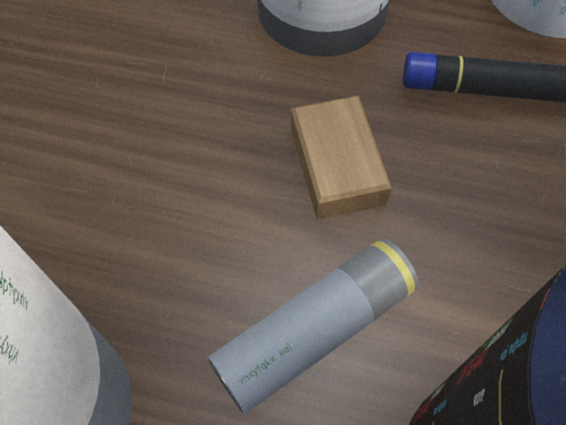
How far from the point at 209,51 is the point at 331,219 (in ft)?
0.312

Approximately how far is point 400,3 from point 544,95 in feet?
0.253

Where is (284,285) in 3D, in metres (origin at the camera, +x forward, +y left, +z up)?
(0.219, 0.000, -0.026)

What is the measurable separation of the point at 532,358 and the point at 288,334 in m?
0.108

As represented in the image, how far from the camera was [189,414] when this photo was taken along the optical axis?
19.9cm

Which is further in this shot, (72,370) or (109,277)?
(109,277)

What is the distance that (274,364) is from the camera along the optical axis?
0.187 m

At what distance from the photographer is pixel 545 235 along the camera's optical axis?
8.95 inches

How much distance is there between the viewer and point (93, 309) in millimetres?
215

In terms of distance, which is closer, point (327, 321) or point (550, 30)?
point (327, 321)

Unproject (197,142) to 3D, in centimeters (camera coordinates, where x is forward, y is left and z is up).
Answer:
(24.7, 3.4, 2.8)

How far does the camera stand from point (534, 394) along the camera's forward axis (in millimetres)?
86

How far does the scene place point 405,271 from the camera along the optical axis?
20.0 cm

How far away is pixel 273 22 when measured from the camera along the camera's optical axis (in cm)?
26.2

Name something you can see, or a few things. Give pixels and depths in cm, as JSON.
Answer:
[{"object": "battery", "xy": [313, 324], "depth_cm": 19.1}]

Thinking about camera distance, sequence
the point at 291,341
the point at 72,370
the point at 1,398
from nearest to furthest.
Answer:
the point at 1,398, the point at 72,370, the point at 291,341

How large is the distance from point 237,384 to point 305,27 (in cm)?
14.5

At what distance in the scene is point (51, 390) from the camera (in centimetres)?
13.3
